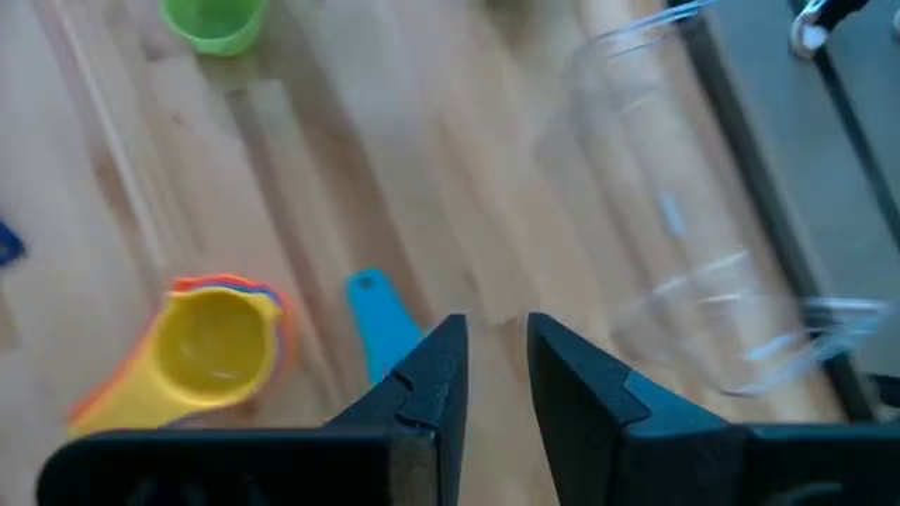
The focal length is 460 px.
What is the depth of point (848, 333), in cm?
42.3
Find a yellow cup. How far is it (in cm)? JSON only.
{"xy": [201, 364], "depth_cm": 30.2}
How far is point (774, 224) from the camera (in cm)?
43.0
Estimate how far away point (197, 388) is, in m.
0.283
